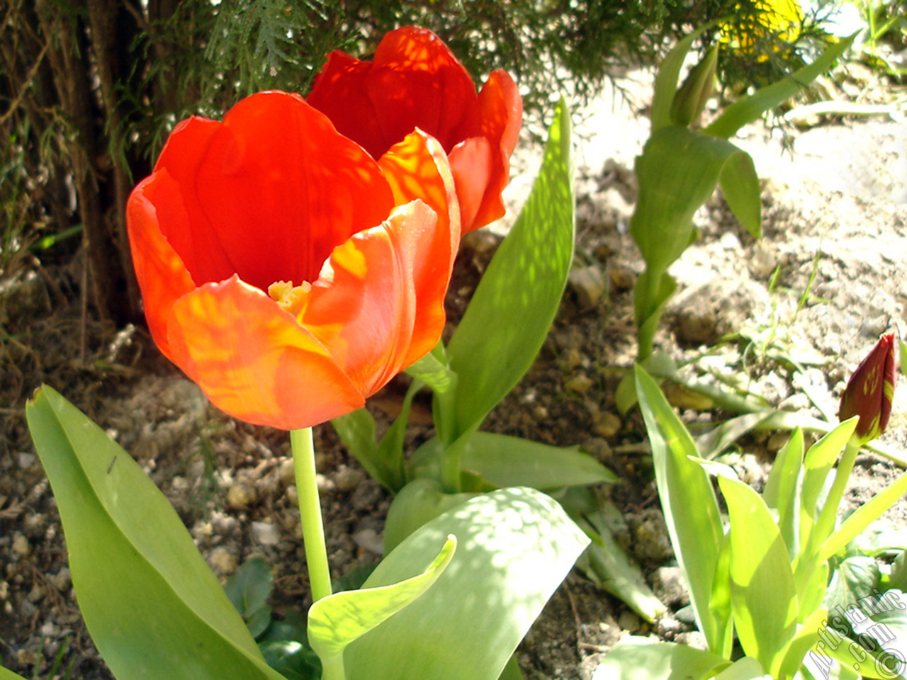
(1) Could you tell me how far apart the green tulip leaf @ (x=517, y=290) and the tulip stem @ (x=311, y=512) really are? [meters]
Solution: 0.136 meters.
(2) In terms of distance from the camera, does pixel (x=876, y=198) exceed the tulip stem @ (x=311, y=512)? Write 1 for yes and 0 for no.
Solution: 1
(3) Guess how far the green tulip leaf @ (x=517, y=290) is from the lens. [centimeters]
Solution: 45.4 centimeters.
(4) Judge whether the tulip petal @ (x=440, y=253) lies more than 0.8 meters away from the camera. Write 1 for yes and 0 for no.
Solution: 0
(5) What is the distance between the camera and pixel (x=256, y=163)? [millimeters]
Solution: 348 millimeters.
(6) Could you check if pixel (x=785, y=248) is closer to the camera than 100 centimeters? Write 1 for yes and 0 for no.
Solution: 1
